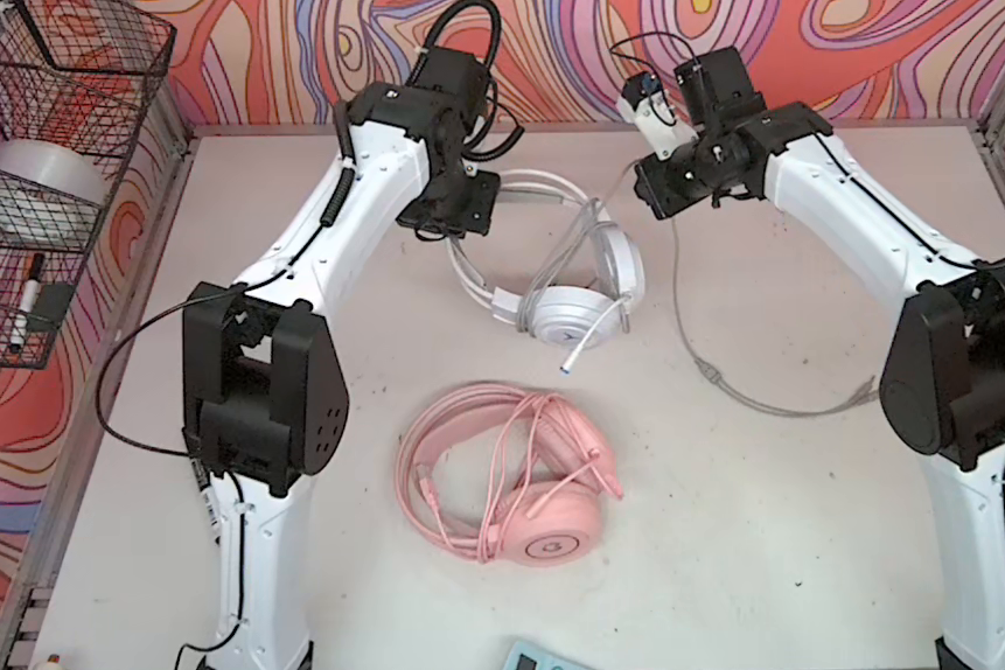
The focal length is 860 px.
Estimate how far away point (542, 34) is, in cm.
117.7
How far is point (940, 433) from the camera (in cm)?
58.2
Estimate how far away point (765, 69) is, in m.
1.224
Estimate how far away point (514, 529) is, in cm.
79.1
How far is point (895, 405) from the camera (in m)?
0.624
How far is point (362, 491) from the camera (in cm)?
89.1
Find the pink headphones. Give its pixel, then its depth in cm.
(567, 475), 77.6 cm
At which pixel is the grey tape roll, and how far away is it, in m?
(39, 190), 0.712 m
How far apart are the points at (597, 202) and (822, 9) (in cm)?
47.1
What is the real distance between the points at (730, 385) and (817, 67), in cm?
50.2
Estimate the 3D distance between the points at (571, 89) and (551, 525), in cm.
65.5
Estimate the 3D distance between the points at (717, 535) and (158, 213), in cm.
85.2
